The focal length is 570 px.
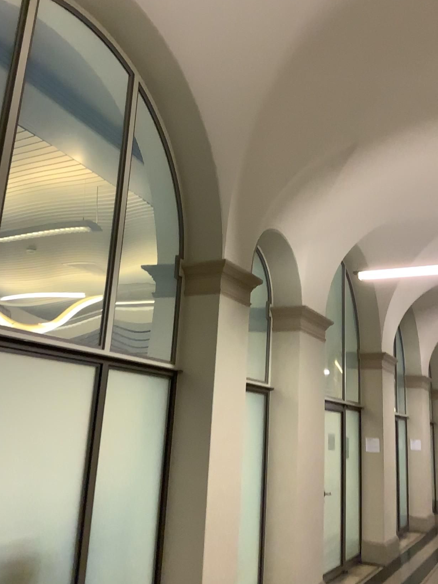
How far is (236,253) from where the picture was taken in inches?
184

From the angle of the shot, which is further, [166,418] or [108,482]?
[166,418]

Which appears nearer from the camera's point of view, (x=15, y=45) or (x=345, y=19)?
(x=15, y=45)

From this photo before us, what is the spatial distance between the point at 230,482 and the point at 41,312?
2.10m

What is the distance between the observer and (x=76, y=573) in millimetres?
3367

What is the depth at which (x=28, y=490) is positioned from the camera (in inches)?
123

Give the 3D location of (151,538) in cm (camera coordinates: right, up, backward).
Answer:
(-48, -173, -406)

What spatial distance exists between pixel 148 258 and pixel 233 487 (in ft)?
6.19

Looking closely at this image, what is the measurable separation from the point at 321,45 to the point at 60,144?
2017mm

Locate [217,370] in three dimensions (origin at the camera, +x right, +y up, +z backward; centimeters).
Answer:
(-1, -60, -436)

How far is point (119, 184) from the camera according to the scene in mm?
3963

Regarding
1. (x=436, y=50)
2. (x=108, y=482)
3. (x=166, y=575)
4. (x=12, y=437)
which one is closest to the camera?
(x=12, y=437)

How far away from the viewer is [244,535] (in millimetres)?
4692

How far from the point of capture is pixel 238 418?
4.58 m

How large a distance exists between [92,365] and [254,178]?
2.08 meters

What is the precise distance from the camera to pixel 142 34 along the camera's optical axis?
150 inches

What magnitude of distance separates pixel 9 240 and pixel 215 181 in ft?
6.23

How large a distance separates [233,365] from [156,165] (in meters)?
1.72

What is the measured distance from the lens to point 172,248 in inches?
188

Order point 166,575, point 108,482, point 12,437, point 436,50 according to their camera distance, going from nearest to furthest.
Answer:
point 12,437
point 108,482
point 166,575
point 436,50

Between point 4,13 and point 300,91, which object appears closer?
point 4,13

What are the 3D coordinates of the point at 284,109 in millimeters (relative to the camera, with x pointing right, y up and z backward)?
(515, 1441, -4419)

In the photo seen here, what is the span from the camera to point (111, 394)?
376 centimetres
